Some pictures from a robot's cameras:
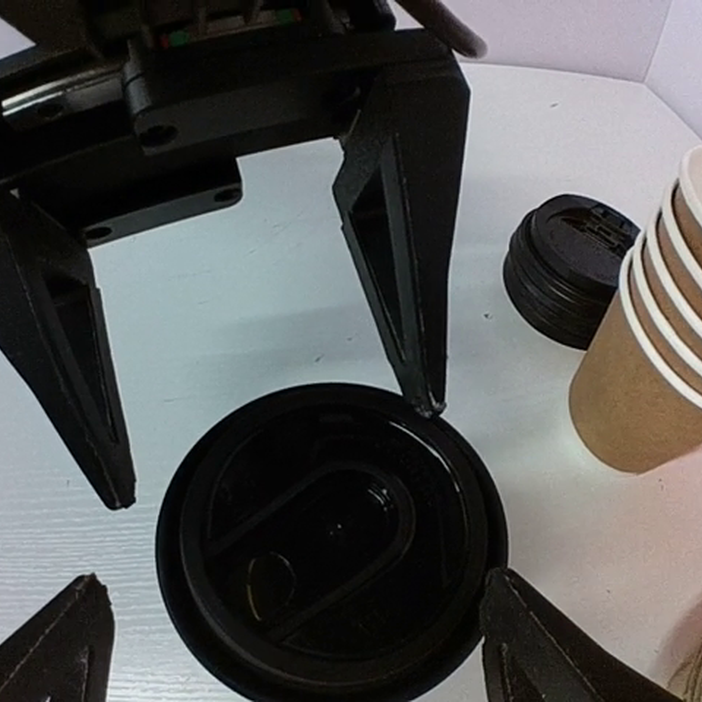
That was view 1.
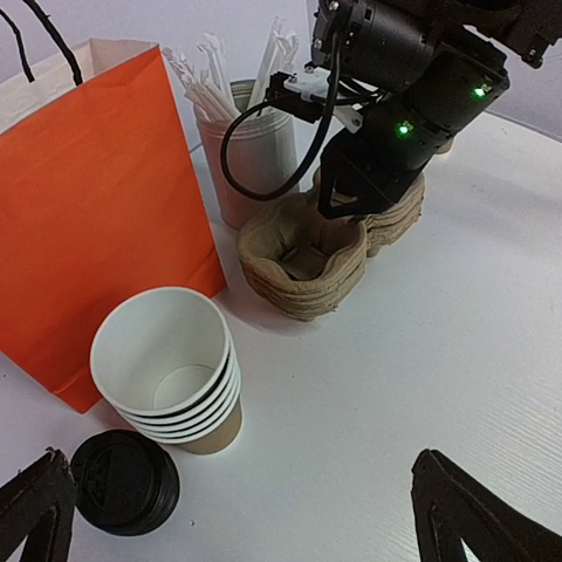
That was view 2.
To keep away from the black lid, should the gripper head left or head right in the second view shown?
right
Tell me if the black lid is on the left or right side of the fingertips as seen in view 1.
right
